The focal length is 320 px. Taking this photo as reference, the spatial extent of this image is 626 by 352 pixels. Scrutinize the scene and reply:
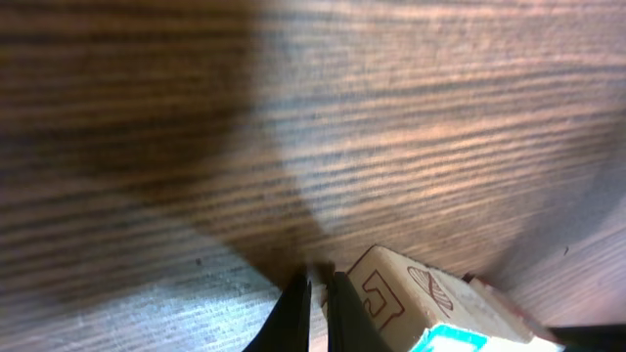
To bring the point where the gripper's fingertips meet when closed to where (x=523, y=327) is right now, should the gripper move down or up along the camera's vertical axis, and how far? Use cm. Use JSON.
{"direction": "down", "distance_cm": 2.5}

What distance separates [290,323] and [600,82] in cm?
12.2

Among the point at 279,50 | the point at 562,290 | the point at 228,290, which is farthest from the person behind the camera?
the point at 562,290

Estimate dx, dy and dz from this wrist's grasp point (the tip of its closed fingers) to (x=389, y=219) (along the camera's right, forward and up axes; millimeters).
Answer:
(24, 1, 21)

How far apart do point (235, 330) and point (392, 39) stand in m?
0.07

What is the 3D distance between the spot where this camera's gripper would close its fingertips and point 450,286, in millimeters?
48

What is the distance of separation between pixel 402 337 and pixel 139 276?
5.9 centimetres

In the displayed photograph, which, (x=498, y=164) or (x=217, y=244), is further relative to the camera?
(x=498, y=164)

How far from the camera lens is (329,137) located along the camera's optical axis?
7.4cm

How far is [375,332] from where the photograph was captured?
0.210 feet

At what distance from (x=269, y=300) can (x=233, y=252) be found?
0.02m

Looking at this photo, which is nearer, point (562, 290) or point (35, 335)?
point (35, 335)

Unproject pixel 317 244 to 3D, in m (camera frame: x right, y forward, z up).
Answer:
(0.001, 0.089, -0.019)

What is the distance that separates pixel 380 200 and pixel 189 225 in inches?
2.00

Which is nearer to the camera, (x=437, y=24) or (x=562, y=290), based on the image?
(x=437, y=24)

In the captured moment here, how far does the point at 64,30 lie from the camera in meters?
0.05

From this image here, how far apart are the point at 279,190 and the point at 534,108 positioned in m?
0.08

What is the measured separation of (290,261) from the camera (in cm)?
8.9

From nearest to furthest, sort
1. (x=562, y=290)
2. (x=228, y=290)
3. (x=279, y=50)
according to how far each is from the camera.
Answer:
1. (x=279, y=50)
2. (x=228, y=290)
3. (x=562, y=290)

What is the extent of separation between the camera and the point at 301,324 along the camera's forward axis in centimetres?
6.6

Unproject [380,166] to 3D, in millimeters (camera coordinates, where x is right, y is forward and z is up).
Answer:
(17, 84, 3)

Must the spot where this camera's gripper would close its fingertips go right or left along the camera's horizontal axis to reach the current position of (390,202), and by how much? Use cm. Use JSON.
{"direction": "right", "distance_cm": 2.3}

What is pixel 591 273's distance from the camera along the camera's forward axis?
189 millimetres

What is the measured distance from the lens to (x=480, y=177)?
0.10 metres

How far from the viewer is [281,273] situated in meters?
0.09

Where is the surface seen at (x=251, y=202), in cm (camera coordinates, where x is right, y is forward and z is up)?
(-1.5, 7.4, -0.6)

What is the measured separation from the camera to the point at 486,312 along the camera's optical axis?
111 mm
